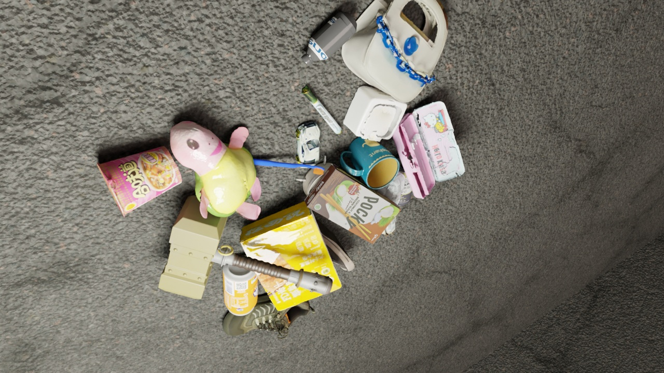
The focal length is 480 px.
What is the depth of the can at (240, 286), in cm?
111.3
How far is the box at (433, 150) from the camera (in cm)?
109.5
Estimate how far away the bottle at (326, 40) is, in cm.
82.7
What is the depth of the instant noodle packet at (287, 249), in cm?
105.6
